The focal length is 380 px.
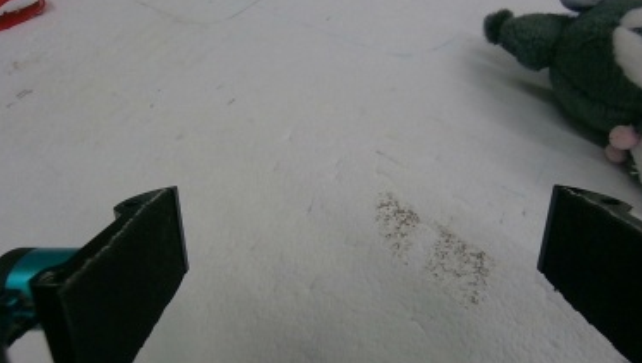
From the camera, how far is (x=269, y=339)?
0.128 metres

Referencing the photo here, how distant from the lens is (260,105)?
0.638ft

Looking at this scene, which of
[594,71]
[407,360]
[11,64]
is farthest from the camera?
[11,64]

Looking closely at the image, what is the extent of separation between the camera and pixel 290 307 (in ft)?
0.438

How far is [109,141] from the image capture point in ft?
0.616

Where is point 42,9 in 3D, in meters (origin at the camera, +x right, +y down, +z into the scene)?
(-0.202, -0.125, 0.270)

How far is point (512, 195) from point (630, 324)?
90 millimetres

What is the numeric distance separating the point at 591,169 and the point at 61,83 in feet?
0.916

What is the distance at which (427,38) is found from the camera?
0.710ft

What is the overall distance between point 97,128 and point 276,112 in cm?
9.4

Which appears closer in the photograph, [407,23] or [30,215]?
[30,215]

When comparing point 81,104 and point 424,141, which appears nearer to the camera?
point 424,141

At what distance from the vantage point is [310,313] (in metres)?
0.132

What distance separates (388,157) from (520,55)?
7.7cm

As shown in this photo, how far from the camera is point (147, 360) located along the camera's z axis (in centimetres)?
12.7

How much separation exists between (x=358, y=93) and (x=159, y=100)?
10.8 centimetres

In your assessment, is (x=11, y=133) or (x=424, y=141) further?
(x=11, y=133)

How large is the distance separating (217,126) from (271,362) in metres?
0.115

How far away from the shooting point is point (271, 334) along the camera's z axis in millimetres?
129

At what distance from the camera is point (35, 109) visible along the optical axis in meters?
0.207

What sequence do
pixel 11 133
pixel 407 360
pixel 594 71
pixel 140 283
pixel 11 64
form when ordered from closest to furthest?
1. pixel 140 283
2. pixel 407 360
3. pixel 594 71
4. pixel 11 133
5. pixel 11 64

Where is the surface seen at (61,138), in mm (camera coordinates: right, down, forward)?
(-134, -22, 192)

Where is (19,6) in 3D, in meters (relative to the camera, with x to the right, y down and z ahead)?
(-0.222, -0.130, 0.276)
